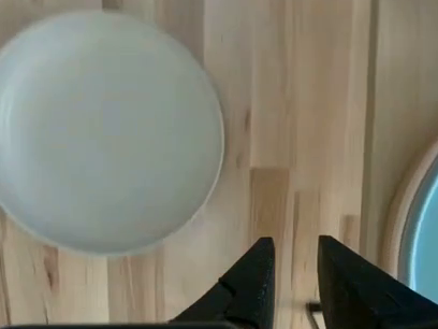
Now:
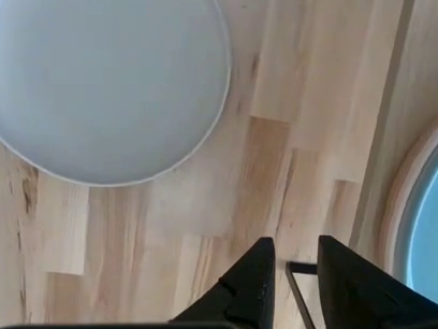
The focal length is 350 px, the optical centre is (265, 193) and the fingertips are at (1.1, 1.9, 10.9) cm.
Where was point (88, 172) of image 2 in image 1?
[101, 242]
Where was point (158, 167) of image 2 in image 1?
[167, 229]
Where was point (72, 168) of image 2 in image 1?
[85, 240]
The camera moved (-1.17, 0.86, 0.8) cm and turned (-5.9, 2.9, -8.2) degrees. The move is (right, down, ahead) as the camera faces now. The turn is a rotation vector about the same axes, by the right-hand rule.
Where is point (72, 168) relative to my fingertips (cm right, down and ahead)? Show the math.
Match in image 1: (85, 240)
Lens distortion: small, but there's too little parallax to triangulate reliably
Depth ≈ 28.9 cm
Right of the camera ≈ -16.1 cm
Down from the camera ≈ -2.1 cm
From the fingertips = (right, down, depth) - fingertips = (-16.1, -2.1, 28.9) - (1.1, 1.9, 10.9) = (-17.2, -4.0, 18.0) cm
Would closing now pinch that exact spot? no
